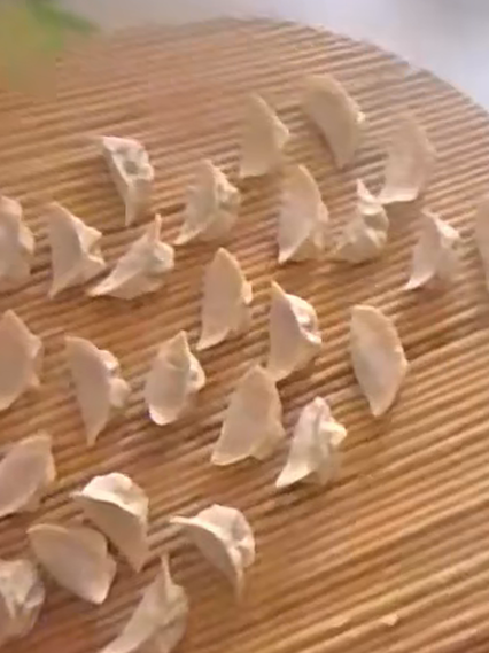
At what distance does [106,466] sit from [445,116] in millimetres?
358

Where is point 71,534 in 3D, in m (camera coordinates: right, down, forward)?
(-0.100, 0.120, 0.514)

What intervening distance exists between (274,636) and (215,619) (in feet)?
0.120

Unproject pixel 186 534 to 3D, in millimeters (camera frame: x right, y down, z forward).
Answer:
(-34, 123, 521)

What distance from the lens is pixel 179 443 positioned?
0.547 meters

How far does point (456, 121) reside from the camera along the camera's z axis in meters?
0.647

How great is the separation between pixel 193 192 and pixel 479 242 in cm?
20.0

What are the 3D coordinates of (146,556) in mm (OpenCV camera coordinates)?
(-58, 136, 525)

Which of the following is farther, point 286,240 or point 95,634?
point 286,240

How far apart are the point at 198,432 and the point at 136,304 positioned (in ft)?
0.305

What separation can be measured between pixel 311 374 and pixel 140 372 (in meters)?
0.109

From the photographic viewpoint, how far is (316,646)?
51.5 cm

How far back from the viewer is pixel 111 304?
0.569 m

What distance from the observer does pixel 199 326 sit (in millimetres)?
563

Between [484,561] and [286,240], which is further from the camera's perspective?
[286,240]

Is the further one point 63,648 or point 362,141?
point 362,141

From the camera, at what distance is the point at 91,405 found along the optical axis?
1.763ft

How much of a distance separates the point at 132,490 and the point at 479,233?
0.289 metres

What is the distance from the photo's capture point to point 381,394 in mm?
543

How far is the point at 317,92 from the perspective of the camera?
2.075 ft

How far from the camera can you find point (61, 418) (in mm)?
538
